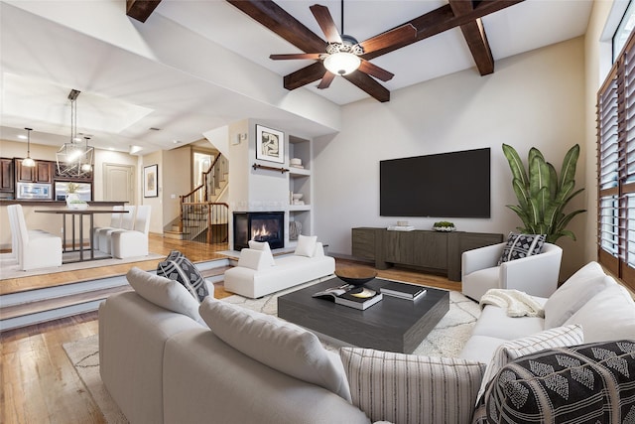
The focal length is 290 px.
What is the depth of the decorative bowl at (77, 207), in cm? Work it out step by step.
Edges: (67, 207), (88, 206)
Actual span ≈ 36.3 cm
Apparent span = √((88 - 67)² + (207 - 206)²) = 21 px
Depth = focal length · actual span / apparent span = 290 · 36.3 / 21 = 501.3 cm
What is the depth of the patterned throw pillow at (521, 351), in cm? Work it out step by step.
Edges: (478, 392), (583, 331)
Actual span ≈ 35.3 cm
Apparent span = √((583 - 478)² + (392 - 331)²) = 121 px
Depth = focal length · actual span / apparent span = 290 · 35.3 / 121 = 84.6 cm
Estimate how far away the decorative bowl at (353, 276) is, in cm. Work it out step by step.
Edges: (335, 273), (376, 276)
Actual span ≈ 38.7 cm
Apparent span = √((376 - 335)² + (276 - 273)²) = 41 px
Depth = focal length · actual span / apparent span = 290 · 38.7 / 41 = 273.7 cm
